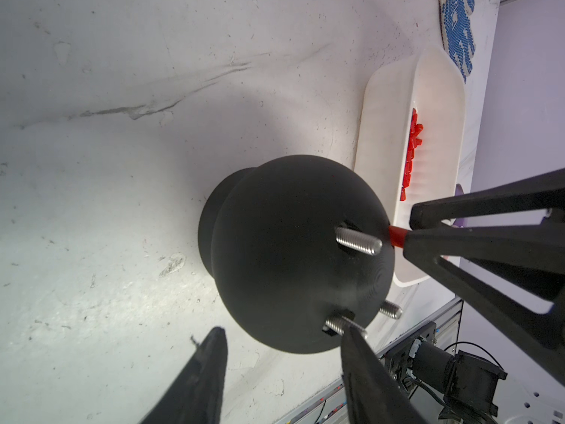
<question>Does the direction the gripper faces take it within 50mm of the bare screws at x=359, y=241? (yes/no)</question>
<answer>Yes.</answer>
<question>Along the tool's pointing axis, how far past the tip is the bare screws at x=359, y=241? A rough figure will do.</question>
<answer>That'd be 31mm.</answer>
